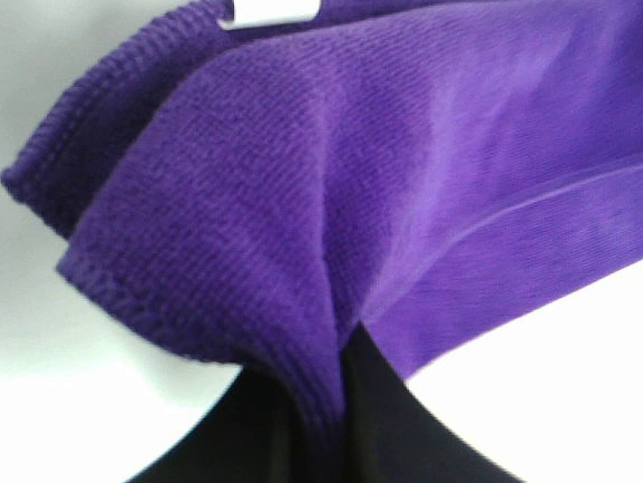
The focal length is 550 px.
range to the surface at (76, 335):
140 millimetres
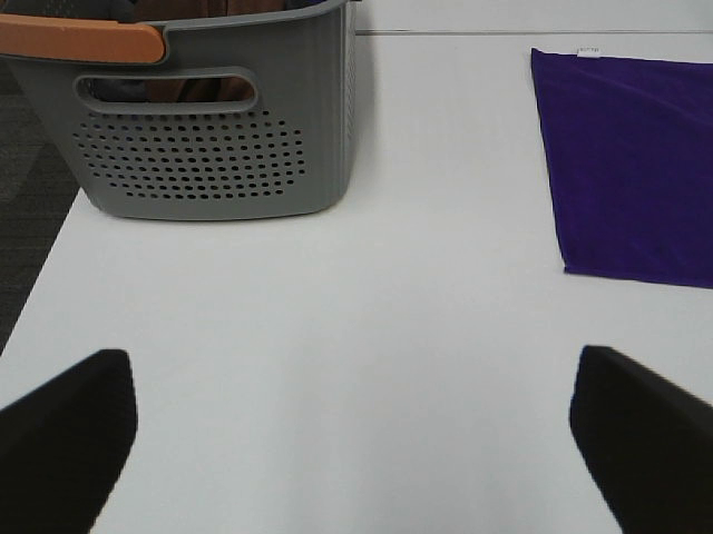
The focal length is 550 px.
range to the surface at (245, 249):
461 millimetres
